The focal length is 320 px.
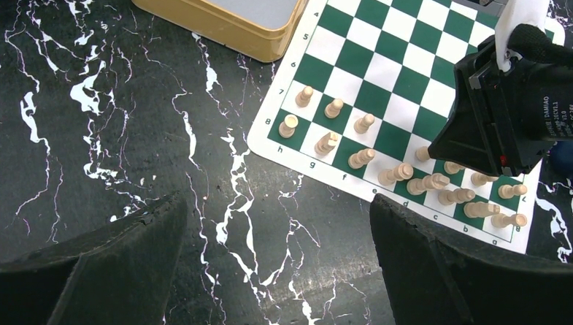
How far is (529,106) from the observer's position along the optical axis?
213 mm

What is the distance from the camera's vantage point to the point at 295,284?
30.9 cm

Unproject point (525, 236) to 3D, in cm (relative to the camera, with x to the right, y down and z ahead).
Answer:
(27.2, 8.4, 35.8)

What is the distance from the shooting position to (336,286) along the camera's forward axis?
31.5 cm

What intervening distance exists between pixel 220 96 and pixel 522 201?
14.37 inches

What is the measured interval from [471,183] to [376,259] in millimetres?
145

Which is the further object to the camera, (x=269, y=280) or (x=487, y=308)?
(x=269, y=280)

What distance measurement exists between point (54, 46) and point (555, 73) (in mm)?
430

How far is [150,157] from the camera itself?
0.310m

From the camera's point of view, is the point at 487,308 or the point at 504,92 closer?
the point at 487,308

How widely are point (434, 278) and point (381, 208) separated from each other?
4.7 cm

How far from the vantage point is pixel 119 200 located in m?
0.298

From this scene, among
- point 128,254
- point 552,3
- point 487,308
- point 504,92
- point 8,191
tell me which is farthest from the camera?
point 552,3

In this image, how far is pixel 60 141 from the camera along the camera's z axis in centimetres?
29.9

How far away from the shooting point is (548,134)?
214 mm

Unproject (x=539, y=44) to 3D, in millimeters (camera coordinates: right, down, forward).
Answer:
(165, -77, 204)

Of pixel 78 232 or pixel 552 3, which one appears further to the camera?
pixel 552 3

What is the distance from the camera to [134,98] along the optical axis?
1.046 ft

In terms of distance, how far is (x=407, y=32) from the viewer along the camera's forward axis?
1.269 ft

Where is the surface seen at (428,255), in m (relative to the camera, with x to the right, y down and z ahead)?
(0.041, 0.027, 0.090)

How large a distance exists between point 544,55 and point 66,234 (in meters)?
0.403

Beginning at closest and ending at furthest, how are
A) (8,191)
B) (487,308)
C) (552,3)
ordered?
(487,308) → (8,191) → (552,3)

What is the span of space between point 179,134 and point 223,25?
0.382 ft
